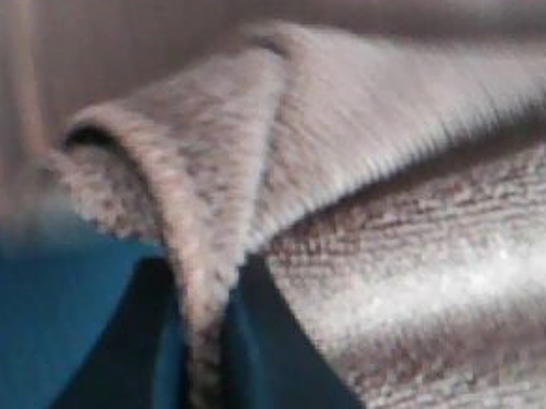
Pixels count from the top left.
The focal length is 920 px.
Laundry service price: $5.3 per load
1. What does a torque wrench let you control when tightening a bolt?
How much torque is applied
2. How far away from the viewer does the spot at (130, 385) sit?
88 millimeters
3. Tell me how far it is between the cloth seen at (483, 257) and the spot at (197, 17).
70 millimeters
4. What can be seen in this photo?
A fuzzy greyish-brown cloth, dark gripper fingers and a blue surface are in view.
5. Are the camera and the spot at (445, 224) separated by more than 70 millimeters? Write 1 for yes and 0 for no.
1
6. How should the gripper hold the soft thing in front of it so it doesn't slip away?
Pinch a thick fold firmly
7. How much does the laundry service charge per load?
$5.3 per load
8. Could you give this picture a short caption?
Close-up at the gripper's fingertips
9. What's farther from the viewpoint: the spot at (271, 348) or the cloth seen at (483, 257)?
the cloth seen at (483, 257)
